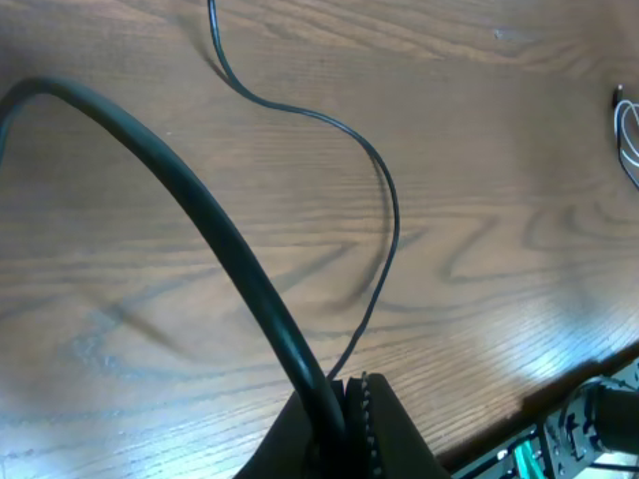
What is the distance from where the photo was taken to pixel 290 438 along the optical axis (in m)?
0.066

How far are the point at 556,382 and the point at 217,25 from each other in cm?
49.1

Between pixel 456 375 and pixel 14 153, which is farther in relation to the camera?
pixel 456 375

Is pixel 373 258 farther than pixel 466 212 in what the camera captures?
No

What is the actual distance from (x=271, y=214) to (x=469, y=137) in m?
0.254

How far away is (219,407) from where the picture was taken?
0.300 meters

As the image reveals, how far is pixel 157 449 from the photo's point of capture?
278 mm

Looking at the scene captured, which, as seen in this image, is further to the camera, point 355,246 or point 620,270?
point 620,270

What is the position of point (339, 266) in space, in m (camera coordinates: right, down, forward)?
(0.017, 0.022, 0.364)

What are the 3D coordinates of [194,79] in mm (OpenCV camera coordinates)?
(-91, -117, 330)

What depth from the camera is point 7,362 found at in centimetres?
25.0

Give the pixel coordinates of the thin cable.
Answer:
(396, 208)

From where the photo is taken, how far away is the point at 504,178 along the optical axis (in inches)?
19.32

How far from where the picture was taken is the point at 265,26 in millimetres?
367

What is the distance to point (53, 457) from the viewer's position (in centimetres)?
25.3

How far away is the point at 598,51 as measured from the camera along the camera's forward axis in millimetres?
656

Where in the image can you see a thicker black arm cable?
(190, 195)

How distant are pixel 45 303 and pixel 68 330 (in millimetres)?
20

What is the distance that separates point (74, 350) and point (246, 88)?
0.219m
